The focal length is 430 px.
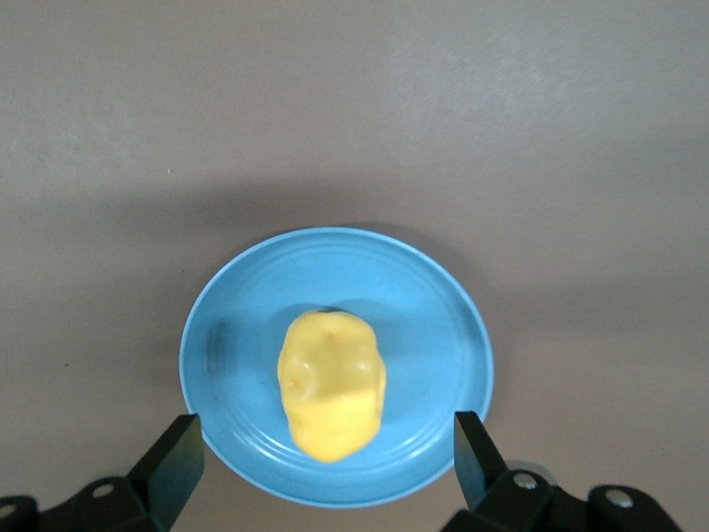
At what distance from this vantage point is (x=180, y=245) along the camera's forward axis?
274 mm

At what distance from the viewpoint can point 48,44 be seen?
24.6 centimetres

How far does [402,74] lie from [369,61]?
0.020m

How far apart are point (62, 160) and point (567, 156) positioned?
30.7 centimetres

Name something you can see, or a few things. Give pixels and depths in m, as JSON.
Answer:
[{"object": "light-blue plate", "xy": [438, 321], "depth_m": 0.268}, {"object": "yellow potato", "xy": [334, 382], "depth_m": 0.235}]

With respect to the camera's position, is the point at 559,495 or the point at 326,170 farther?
the point at 326,170

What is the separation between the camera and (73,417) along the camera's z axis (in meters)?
0.311

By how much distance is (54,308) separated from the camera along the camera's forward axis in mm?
289

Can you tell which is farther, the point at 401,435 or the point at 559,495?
the point at 401,435

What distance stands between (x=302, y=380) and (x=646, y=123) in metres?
0.244

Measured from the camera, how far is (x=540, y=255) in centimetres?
26.6

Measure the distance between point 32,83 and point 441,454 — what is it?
0.342 m

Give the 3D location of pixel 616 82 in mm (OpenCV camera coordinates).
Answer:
(146, -104, 239)

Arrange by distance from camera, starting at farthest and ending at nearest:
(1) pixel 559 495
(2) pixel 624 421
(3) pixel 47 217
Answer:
(2) pixel 624 421
(3) pixel 47 217
(1) pixel 559 495

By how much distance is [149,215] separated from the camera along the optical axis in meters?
0.270

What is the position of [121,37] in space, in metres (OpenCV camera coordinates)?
(-0.135, -0.132, 0.243)

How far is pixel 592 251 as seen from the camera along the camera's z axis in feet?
0.867

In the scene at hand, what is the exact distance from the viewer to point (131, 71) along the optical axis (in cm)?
24.8
